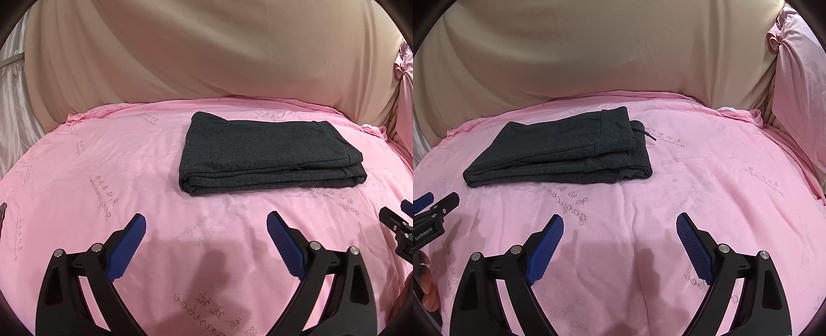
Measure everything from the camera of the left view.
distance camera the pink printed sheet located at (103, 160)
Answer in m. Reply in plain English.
In this image, the depth of the pink printed sheet located at (103, 160) is roughly 0.263 m.
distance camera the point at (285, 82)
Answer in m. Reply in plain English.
In this image, the depth of the point at (285, 82) is roughly 0.369 m.
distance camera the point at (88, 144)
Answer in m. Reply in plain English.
In this image, the depth of the point at (88, 144) is roughly 0.322 m.
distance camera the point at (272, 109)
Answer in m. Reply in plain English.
In this image, the depth of the point at (272, 109) is roughly 0.433 m.
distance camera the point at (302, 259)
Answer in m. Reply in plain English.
In this image, the depth of the point at (302, 259) is roughly 0.061 m.
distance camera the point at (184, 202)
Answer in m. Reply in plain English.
In this image, the depth of the point at (184, 202) is roughly 0.195 m.
